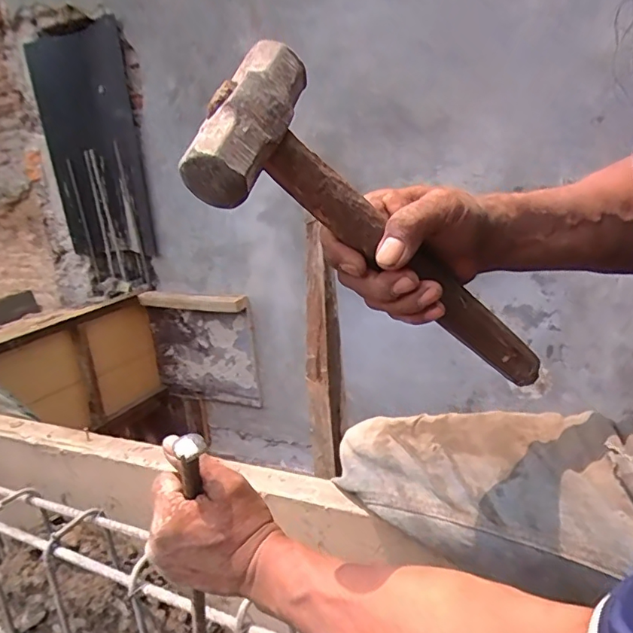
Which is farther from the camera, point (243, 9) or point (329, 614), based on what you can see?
point (243, 9)

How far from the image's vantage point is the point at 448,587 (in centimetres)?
28.3

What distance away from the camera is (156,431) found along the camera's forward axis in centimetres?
184.2

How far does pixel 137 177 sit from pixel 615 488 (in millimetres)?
1592

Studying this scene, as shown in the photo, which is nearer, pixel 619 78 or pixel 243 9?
pixel 619 78

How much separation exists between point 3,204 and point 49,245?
269 mm

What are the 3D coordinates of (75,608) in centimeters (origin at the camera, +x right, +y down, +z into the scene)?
(-33.7, 40.8, 70.4)

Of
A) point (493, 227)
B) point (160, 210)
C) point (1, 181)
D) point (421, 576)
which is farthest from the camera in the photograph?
point (1, 181)

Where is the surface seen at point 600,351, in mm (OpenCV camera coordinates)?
(684, 85, 1217)

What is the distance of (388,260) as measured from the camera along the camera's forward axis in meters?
0.309

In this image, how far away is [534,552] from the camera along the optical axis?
1.323ft

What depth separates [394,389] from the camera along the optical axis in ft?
4.583

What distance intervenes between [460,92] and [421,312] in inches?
40.19

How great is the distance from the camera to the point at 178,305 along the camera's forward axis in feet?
5.564

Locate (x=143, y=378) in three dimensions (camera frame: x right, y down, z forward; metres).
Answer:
(-0.612, 0.221, 1.783)

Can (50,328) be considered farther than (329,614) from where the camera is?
Yes

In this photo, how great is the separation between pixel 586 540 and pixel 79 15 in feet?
5.529

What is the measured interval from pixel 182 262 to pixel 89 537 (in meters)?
1.016

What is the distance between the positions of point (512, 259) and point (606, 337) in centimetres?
97.9

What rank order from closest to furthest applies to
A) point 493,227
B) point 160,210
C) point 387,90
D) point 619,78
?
1. point 493,227
2. point 619,78
3. point 387,90
4. point 160,210

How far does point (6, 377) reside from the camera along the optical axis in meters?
1.347

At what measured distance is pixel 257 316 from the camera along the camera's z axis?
5.248ft

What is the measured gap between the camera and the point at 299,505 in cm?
60.7
